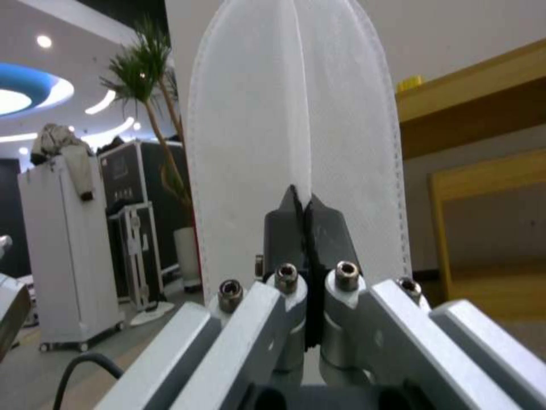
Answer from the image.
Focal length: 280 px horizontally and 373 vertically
what is the distance from camera to the point at x=73, y=263 minus the distance to the point at x=459, y=25
(a) 0.2 feet
(b) 0.9 feet
(c) 0.1 feet
(d) 0.4 feet
Answer:
b
How far off is the point at x=73, y=263 from the point at x=459, y=25?
(a) 25.0 feet
(b) 14.4 feet
(c) 8.3 feet
Answer:
c
Estimate how far from the lens the point at x=522, y=198 is.
(a) 10.1 feet
(b) 21.6 feet
(c) 4.7 feet
Answer:
c
From where this photo was taken, how far away is the point at x=34, y=103?
(a) 32.5 feet
(b) 14.9 feet
(c) 22.0 feet
Answer:
b
Camera-to-point at x=91, y=95 range?
(a) 8.6 feet
(b) 4.6 feet
(c) 16.0 feet
(d) 29.8 feet
Answer:
c
is the point at x=115, y=193 further away than 6 feet from cam
(a) No
(b) Yes
Answer:
b
Any idea how far the point at x=58, y=189 is from the point at x=115, y=193?
(a) 3.8 feet
(b) 7.9 feet
Answer:
a
Range to the point at x=58, y=189?
(a) 5.8 feet
(b) 12.5 feet
Answer:
a
